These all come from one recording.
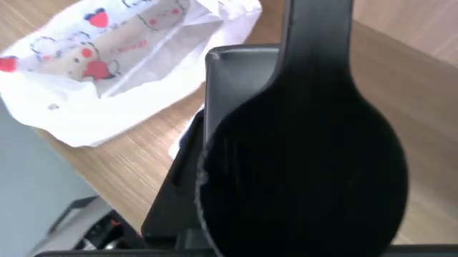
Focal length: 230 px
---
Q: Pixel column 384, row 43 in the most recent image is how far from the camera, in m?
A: 0.381
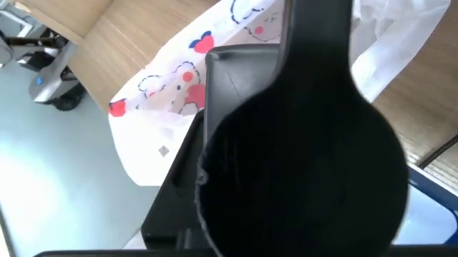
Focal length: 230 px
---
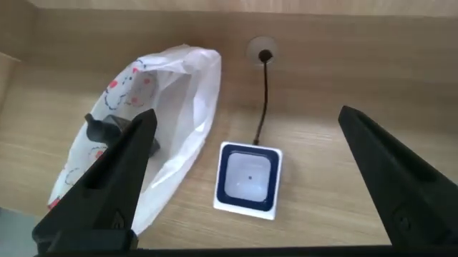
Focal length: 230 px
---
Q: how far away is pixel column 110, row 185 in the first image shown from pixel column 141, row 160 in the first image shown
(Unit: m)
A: 0.054
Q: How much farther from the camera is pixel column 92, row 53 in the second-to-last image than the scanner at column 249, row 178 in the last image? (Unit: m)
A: 0.145
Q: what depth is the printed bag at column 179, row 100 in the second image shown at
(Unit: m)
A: 0.343
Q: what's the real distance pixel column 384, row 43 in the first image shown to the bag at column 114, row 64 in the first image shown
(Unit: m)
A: 0.450
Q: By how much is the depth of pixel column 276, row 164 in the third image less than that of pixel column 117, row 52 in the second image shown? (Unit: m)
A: 0.126
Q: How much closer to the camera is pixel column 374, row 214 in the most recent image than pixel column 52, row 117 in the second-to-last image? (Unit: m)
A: 1.332
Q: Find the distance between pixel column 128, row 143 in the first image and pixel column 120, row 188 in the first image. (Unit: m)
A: 0.065
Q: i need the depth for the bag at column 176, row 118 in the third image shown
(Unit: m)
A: 0.439
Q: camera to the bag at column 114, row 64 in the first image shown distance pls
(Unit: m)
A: 0.401
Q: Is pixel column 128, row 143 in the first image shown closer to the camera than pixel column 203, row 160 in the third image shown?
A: Yes
